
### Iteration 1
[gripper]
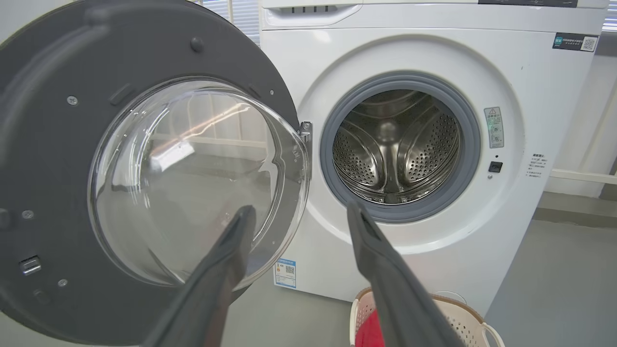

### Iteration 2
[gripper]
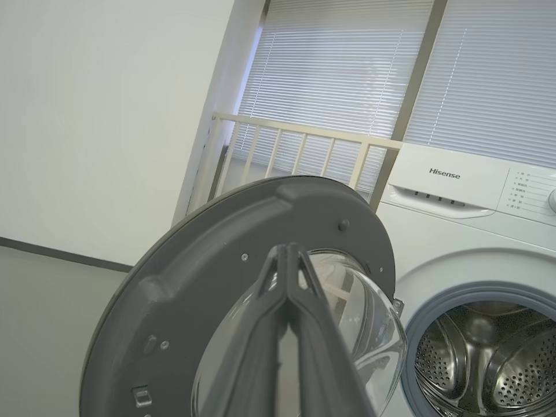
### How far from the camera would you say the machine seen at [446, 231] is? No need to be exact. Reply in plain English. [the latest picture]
Roughly 454 mm.


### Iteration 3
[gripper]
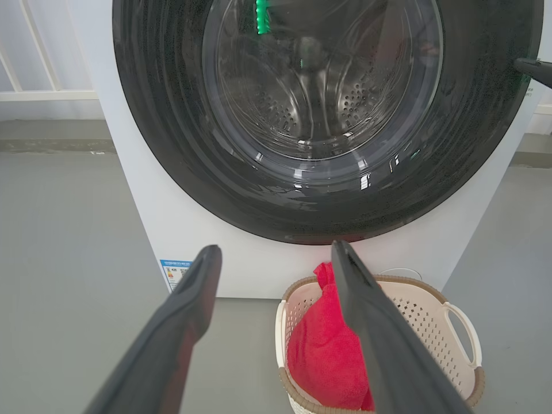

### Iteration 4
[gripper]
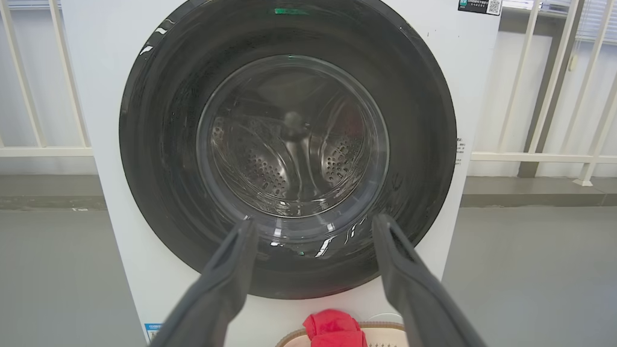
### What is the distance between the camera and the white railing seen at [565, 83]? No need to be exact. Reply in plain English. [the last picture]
Around 1178 mm.

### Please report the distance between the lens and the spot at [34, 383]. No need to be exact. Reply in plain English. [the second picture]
The camera is 654 mm from the spot at [34, 383].

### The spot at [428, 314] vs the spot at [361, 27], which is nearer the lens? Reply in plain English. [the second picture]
The spot at [428, 314], by the look of it.

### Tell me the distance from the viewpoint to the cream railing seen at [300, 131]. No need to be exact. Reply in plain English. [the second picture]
Close to 1428 mm.

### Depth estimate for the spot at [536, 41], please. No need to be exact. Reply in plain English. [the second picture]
The depth is 984 mm.

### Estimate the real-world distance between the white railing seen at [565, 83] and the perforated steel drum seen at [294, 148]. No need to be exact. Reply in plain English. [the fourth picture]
Around 1382 mm, point to point.

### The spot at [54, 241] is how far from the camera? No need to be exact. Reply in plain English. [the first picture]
The depth is 175 mm.

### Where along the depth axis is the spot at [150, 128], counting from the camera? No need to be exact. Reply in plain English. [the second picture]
I'd say 1268 mm.

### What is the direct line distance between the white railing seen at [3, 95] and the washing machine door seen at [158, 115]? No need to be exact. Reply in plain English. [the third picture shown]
About 1249 mm apart.

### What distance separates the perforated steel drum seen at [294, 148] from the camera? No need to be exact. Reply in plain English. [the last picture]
I'd estimate 456 mm.

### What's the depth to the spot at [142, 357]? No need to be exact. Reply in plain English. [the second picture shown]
Maybe 216 mm.

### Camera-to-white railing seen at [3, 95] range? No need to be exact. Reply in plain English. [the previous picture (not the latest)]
The camera is 1078 mm from the white railing seen at [3, 95].

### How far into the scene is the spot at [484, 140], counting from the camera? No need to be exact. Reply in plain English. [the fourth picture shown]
The spot at [484, 140] sits about 1283 mm away.

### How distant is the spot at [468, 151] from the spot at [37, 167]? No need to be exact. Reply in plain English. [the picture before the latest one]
Roughly 1319 mm in a straight line.

